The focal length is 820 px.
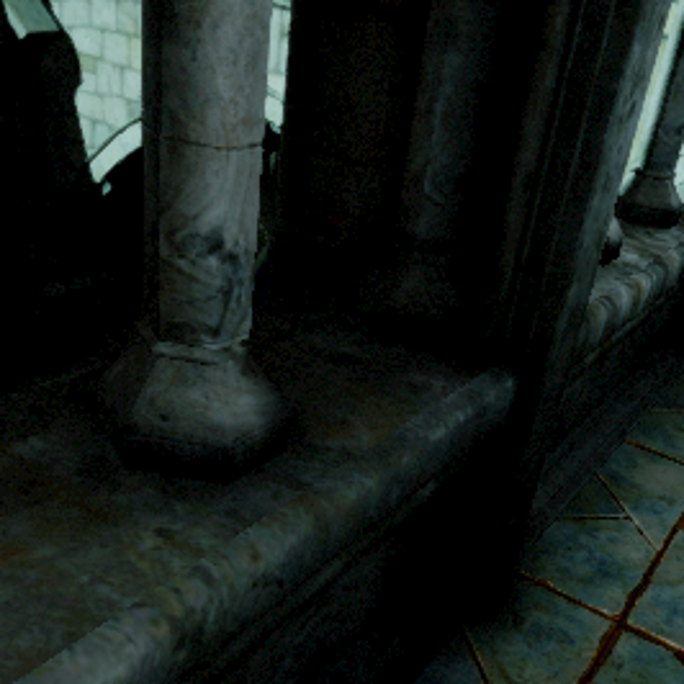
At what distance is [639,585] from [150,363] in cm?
220

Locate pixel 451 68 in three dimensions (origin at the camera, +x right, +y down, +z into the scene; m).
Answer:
(0.28, -0.66, 2.12)

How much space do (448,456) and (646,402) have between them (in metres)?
2.76

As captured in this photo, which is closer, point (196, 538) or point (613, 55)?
point (196, 538)

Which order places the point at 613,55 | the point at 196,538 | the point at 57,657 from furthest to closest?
the point at 613,55
the point at 196,538
the point at 57,657

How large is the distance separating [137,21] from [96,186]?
8.55 feet

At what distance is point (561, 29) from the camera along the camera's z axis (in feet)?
6.43

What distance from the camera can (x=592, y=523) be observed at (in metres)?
3.31

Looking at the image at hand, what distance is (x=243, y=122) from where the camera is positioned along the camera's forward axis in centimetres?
144

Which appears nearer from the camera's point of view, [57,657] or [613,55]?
[57,657]

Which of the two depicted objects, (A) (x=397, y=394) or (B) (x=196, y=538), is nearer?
(B) (x=196, y=538)

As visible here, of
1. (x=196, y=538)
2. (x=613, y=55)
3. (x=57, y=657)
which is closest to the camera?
(x=57, y=657)

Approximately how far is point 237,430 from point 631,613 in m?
1.92

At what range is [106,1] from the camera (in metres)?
12.4

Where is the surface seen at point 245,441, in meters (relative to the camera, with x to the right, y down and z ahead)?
(-0.18, 0.20, 1.58)

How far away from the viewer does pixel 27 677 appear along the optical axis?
1109mm

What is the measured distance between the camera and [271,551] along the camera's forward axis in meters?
1.45

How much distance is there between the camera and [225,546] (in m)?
1.41

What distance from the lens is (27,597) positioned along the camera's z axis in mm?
1251

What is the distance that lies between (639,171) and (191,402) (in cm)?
321

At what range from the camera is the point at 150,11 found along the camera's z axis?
4.63 feet

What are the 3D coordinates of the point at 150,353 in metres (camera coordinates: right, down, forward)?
(-0.36, 0.03, 1.62)

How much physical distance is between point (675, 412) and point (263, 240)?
43.9 feet
